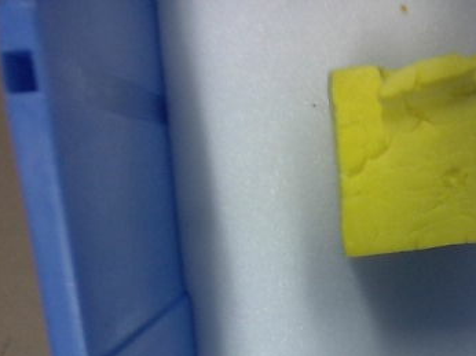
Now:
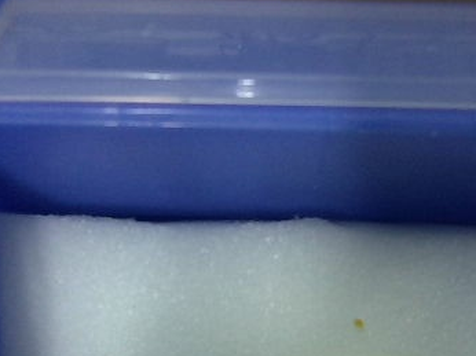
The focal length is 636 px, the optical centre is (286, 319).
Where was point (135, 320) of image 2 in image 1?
[252, 25]
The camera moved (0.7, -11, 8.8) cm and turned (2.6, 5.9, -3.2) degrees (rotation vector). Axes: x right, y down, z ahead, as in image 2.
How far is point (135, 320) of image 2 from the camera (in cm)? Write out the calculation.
Match in image 1: (252, 25)
Lens distortion: small
With the camera's turn undone = (252, 25) rotated by (-2.6, -5.9, 3.2) degrees = (203, 54)
Shift in y = 54 - 320 = -266 px
Pixels from centre = 54 - 319 = -265 px
Depth = (focal length * move down - pixels from centre * move ahead) / shift = (636 * (-11) - (-265) * 8.8) / (-266) = (-6996 - (-2332)) / (-266) = -4664 / (-266) = 17.5 cm
